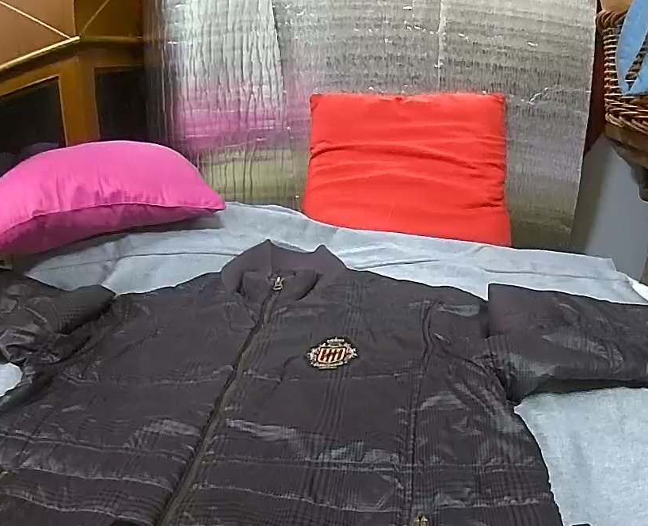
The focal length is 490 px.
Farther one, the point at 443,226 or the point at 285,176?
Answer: The point at 285,176.
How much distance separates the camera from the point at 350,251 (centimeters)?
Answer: About 76.9 cm.
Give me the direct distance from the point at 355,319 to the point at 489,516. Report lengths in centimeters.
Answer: About 28.4 cm.
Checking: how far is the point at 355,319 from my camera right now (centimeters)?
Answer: About 52.7 cm.
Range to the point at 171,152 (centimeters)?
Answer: About 83.0 cm.
